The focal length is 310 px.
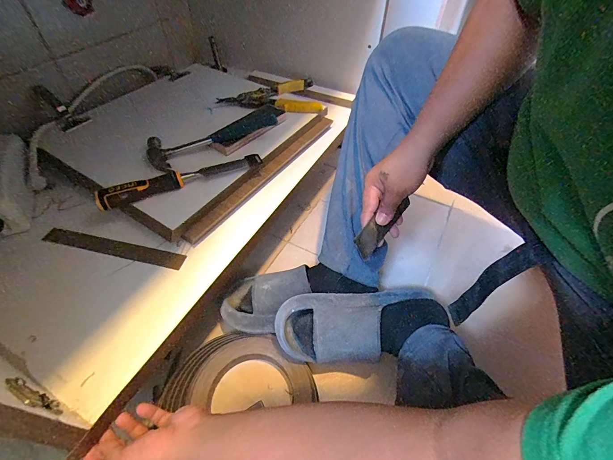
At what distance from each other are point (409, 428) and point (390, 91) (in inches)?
17.15

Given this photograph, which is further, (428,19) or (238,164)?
(428,19)

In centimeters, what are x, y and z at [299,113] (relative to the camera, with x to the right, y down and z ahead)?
(-1.5, -25.3, 66.6)

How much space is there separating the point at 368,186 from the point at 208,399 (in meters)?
0.391

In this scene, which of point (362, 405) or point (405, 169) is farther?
point (405, 169)

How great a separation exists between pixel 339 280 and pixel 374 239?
9.9 centimetres

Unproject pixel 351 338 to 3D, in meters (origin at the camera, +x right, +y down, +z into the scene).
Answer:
(0.066, 0.156, 0.443)

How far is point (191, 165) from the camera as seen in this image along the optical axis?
1.961 feet

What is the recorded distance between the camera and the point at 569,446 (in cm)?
13.7

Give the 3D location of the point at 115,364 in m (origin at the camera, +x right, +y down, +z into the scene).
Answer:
(-0.233, 0.164, 0.374)

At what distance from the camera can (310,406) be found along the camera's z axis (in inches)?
11.18

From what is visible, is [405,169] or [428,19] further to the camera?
[428,19]

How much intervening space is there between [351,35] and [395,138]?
38.6cm

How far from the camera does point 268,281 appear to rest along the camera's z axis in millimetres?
527

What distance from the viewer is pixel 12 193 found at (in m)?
0.521

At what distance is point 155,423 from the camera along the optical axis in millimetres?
379

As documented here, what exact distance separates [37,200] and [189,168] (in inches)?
10.36

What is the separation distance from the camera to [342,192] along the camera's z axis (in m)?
0.539

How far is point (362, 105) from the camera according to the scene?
1.639 feet

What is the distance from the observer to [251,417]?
0.298m

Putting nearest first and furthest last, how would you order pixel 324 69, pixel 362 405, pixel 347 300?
pixel 362 405 → pixel 347 300 → pixel 324 69

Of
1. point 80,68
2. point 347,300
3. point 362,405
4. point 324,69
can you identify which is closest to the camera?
point 362,405

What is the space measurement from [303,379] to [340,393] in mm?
63
